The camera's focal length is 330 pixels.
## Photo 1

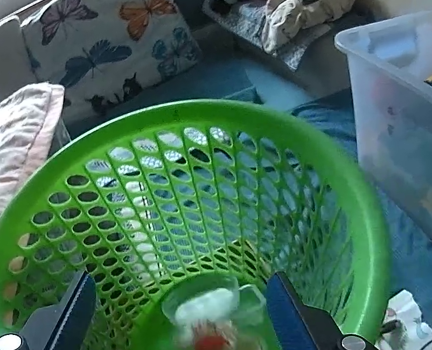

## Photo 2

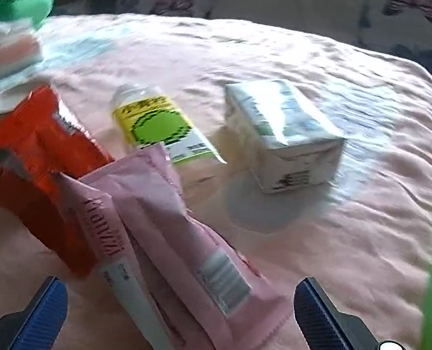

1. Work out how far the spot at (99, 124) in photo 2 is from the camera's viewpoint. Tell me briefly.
0.332 m.
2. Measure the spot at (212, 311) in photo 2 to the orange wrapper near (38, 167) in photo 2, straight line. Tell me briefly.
~0.131 m
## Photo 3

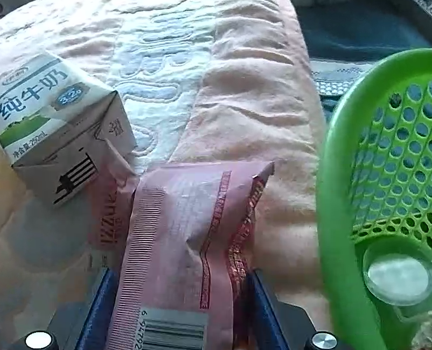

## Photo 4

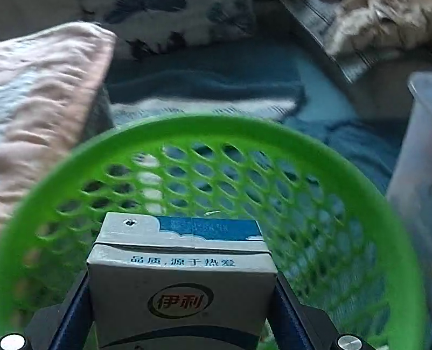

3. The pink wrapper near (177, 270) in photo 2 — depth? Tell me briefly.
Roughly 0.150 m.
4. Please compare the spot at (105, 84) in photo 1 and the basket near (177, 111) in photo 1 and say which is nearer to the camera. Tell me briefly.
Closer: the basket near (177, 111) in photo 1
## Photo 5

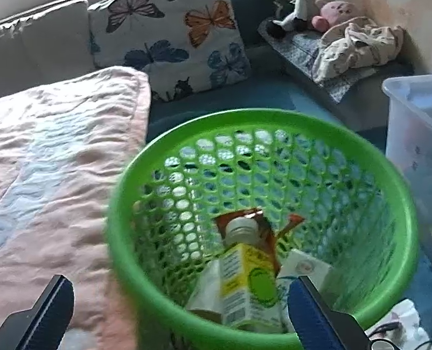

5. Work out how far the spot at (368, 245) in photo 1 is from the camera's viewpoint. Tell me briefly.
0.164 m from the camera.
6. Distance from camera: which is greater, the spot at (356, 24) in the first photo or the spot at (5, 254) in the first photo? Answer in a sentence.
My answer is the spot at (356, 24) in the first photo.
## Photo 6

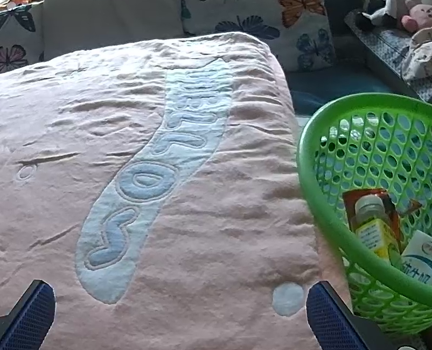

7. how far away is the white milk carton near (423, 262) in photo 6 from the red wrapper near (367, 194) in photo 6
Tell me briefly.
~0.127 m
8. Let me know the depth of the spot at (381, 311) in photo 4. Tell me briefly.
0.184 m from the camera.
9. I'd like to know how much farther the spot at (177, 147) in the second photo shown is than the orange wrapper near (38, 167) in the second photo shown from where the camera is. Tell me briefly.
Something like 0.041 m.
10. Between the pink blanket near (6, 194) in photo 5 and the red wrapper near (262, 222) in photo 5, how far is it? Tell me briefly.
Roughly 0.313 m.
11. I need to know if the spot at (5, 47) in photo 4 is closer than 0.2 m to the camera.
no
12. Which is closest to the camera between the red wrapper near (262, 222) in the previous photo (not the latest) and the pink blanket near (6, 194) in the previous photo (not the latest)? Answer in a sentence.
That's the pink blanket.
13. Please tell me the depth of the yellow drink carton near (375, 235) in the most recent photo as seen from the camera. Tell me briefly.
0.347 m.
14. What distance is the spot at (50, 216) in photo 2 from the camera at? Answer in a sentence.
That's 0.176 m.
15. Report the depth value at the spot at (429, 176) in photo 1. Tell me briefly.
0.412 m.
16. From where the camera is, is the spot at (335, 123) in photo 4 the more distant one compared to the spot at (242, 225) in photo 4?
yes
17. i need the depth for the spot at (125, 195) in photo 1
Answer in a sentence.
It's about 0.311 m away.
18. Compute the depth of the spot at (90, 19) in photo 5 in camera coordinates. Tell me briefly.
Roughly 1.100 m.
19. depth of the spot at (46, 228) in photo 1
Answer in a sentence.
The depth is 0.249 m.
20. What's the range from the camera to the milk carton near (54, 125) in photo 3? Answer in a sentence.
I'd estimate 0.145 m.
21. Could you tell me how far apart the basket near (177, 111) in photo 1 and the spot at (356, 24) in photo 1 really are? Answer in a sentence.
My estimate is 0.692 m.
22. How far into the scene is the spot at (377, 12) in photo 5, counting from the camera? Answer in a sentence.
The spot at (377, 12) in photo 5 sits about 0.921 m away.
